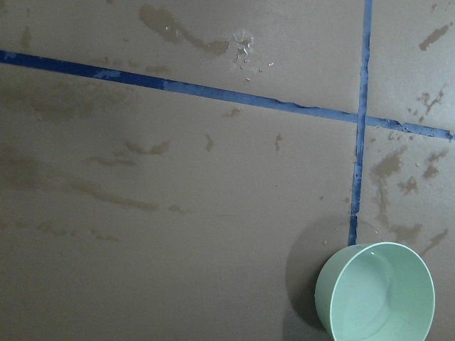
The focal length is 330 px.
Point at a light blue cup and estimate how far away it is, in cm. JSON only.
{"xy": [375, 293], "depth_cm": 35.0}
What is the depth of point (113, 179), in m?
0.28
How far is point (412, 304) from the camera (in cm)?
33.8
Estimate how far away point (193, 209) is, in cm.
30.2
